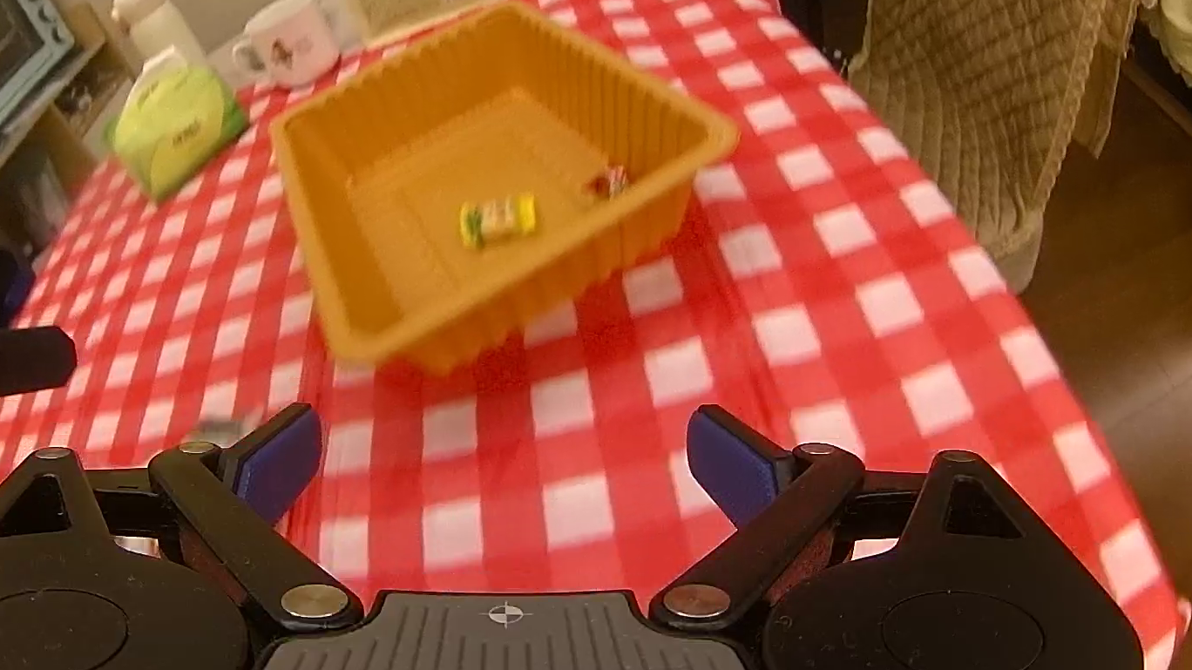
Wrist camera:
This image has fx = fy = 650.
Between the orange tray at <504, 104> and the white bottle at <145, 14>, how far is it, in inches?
18.0 inches
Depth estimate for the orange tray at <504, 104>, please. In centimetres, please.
Approximately 50.2 centimetres.
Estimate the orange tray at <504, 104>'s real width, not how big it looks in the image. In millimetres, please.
Probably around 216 millimetres.
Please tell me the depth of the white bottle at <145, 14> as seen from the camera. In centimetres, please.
63.0 centimetres.
